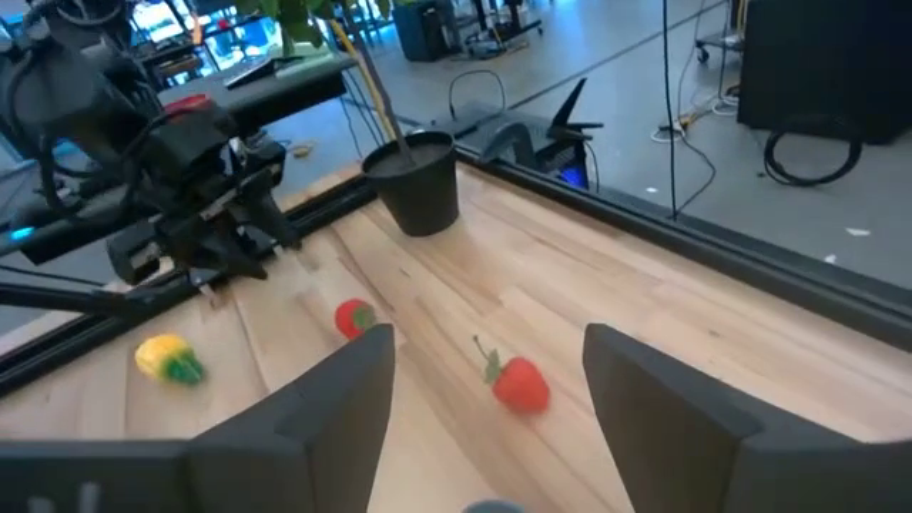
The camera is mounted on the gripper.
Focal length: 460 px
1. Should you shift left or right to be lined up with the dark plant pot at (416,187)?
left
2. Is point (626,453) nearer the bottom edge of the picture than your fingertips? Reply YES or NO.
YES
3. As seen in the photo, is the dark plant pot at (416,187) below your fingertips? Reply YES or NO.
NO
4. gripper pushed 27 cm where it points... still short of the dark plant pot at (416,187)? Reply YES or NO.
YES
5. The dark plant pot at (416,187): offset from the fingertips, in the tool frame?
left by 5.2 cm / down by 5.4 cm / forward by 43.3 cm
